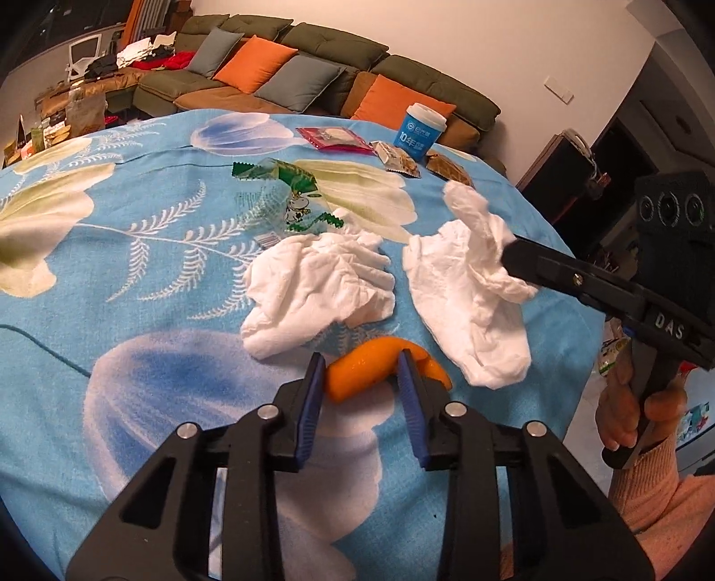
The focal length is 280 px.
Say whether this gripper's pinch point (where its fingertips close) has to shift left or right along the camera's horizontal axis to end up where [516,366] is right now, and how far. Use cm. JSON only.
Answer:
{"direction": "right", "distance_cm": 7.7}

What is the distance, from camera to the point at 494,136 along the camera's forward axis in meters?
1.212

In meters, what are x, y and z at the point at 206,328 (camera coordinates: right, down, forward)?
(-0.070, 0.020, 0.111)

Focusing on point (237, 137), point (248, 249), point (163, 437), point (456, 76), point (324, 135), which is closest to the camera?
point (163, 437)

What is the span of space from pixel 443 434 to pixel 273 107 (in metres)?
1.472

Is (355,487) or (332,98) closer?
(355,487)

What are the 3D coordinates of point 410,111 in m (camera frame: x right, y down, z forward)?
(0.075, -0.254, 0.339)

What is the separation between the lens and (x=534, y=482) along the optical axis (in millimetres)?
43

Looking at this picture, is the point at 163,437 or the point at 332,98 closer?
the point at 163,437

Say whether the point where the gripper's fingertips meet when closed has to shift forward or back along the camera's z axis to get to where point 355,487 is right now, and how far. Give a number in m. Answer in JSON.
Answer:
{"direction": "back", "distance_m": 0.036}

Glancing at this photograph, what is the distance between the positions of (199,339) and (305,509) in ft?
0.285

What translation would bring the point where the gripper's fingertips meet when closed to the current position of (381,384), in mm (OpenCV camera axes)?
(12, 16, 1)

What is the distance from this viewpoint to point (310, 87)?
1103 millimetres

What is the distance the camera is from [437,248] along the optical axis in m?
0.156

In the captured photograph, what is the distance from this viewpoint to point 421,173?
0.348 meters

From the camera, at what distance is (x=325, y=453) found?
3.90 inches

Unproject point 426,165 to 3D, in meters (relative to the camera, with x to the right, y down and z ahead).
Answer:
(0.102, -0.180, 0.376)

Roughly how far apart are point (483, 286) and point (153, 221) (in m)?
0.191

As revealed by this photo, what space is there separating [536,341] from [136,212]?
0.340m

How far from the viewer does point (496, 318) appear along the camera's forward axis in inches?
5.08

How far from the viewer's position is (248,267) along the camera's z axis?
139mm

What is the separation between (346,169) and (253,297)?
19.6 centimetres

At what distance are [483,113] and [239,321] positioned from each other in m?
1.428

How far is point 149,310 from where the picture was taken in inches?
3.98

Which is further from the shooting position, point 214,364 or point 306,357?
point 306,357

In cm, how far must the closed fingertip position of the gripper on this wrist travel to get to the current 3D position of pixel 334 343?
1.5

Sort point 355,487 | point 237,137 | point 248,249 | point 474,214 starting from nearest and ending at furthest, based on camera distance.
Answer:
point 355,487
point 474,214
point 248,249
point 237,137
